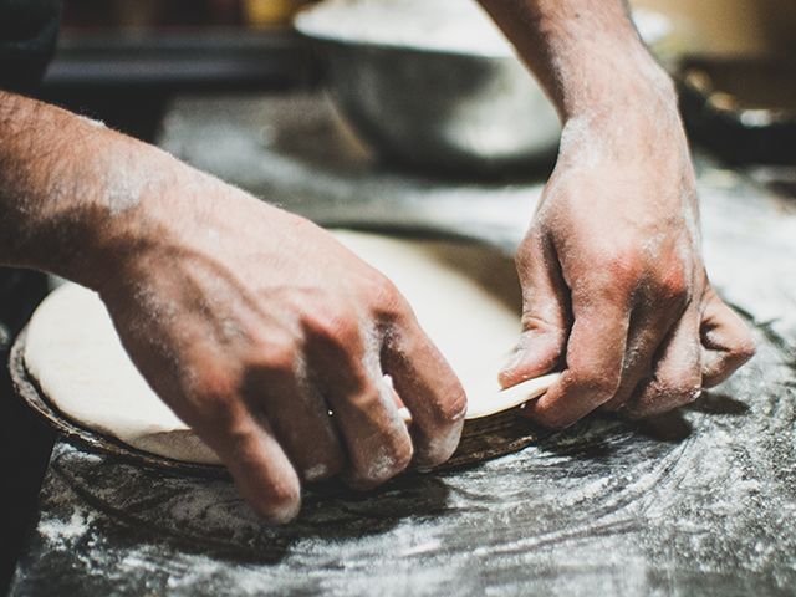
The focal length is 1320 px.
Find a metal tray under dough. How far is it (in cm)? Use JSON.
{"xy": [468, 449], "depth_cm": 59.5}
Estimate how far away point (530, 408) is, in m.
0.601
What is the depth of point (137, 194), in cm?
52.2
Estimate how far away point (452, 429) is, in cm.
55.2
